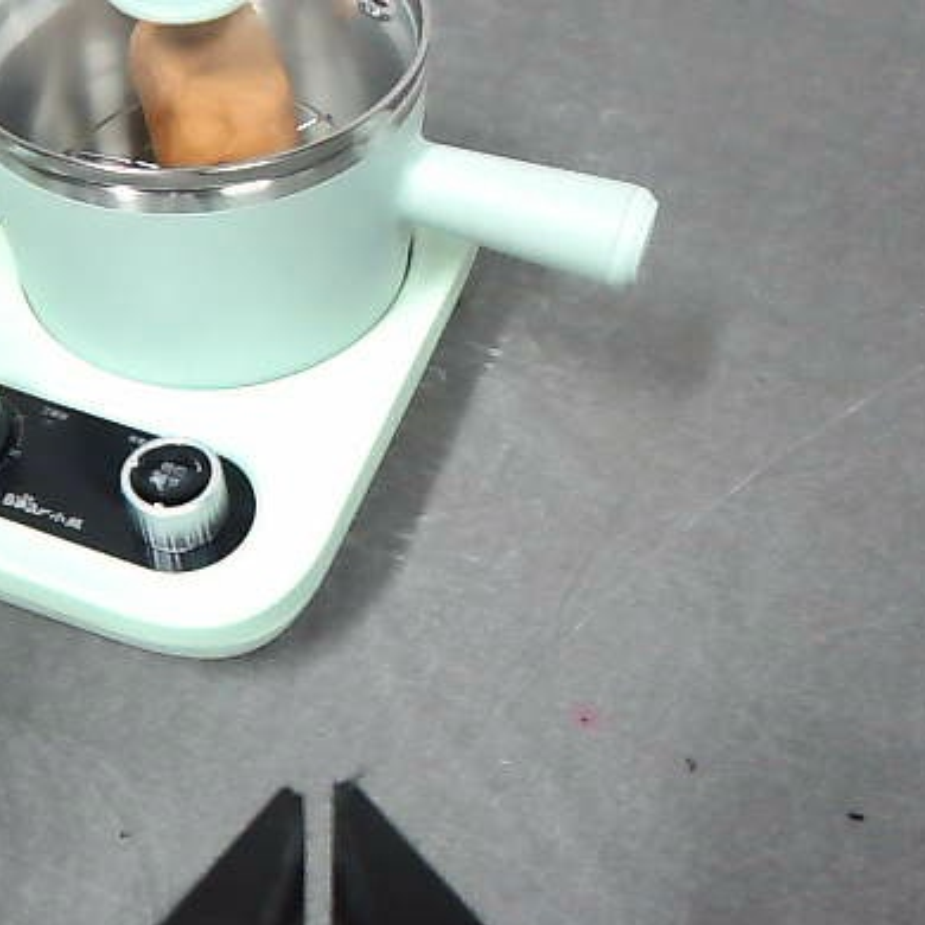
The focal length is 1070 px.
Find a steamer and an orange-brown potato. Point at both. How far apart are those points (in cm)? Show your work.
Steamer: at (212, 262), depth ≈ 33.6 cm
Orange-brown potato: at (212, 93), depth ≈ 34.9 cm
Difference across the image ≈ 5.8 cm
Depth difference = 34.9 - 33.6 = 1.3 cm
Distance = √(difference across the image² + depth difference²) = √(5.8² + 1.3²) = 5.9 cm
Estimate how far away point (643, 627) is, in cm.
39.1
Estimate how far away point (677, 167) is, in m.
0.528
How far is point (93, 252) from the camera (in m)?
0.341
